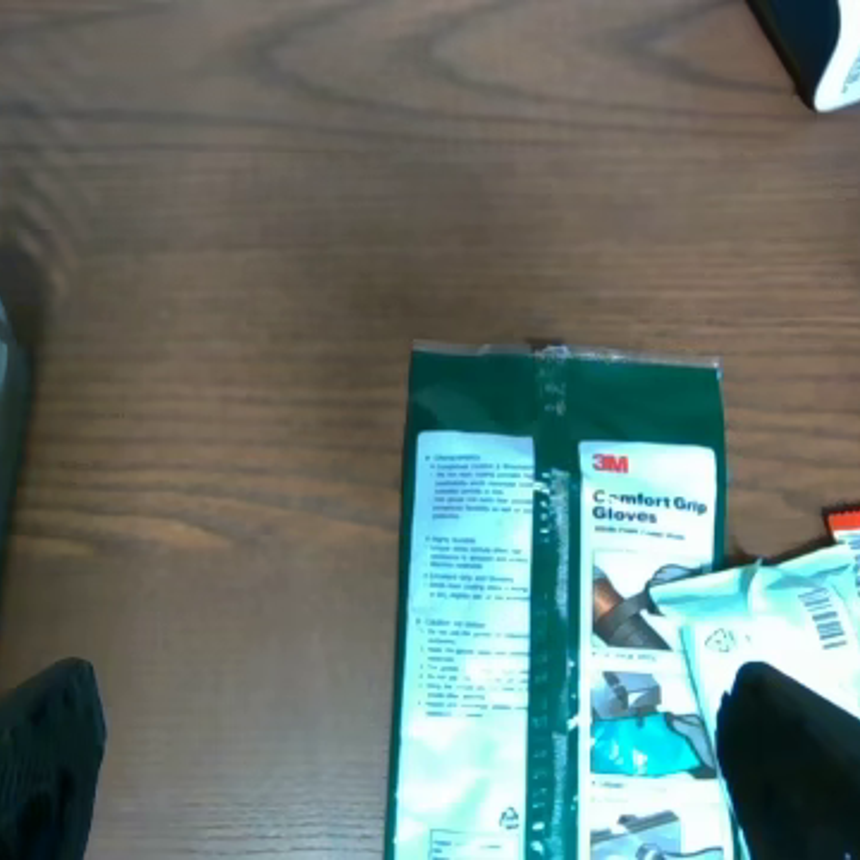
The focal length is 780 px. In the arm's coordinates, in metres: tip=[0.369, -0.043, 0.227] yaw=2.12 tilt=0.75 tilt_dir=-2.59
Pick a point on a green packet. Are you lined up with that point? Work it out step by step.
Green packet: at (567, 474)
Where the gripper would land, going straight down: (401, 674)
Error right in the picture ≈ 0.070 m
Error up in the picture ≈ 0.083 m
Picture right, in the arm's axes = (cos(yaw), sin(yaw)) = (cos(2.12), sin(2.12)) = (-0.522, 0.853)
Picture up, in the arm's axes = (-sin(yaw), cos(yaw)) = (-0.853, -0.522)
Move = error right × picture right + error up × picture up = 0.070 × (-0.522, 0.853) + 0.083 × (-0.853, -0.522) = (-0.107, 0.016) m
Target = tip + move = (0.369, -0.043) + (-0.107, 0.016) = (0.262, -0.027) m
Distance to move = √((-0.107)² + 0.016²) = 0.108 m
Lined up (within 0.02 m)? 0.108 ≥ 0.02, so no
